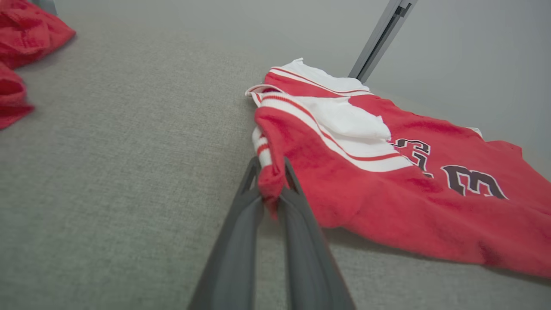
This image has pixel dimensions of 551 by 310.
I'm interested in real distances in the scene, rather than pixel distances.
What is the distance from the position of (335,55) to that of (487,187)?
1.779 ft

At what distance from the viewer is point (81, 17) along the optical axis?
11.17 inches

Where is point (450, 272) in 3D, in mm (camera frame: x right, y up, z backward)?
(134, -93, -154)

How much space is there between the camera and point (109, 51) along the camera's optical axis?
0.23m

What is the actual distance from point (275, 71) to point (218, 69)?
7.2cm

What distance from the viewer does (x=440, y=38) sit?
58.3cm

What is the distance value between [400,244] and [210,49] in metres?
0.33

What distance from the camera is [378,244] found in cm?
15.4

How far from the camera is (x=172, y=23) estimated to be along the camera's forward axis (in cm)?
60.8

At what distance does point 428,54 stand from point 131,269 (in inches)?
32.21

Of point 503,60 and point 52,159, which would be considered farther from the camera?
point 503,60

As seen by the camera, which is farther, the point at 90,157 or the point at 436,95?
the point at 436,95

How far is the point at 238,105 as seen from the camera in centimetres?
21.8

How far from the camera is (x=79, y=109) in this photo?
0.536ft

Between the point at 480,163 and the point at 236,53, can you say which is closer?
the point at 480,163

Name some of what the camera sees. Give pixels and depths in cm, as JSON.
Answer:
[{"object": "red cloth", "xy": [387, 189], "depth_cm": 16.0}]

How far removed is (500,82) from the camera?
2.103ft

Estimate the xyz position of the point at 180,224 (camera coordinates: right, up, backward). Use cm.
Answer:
(-5.7, -4.5, -12.7)
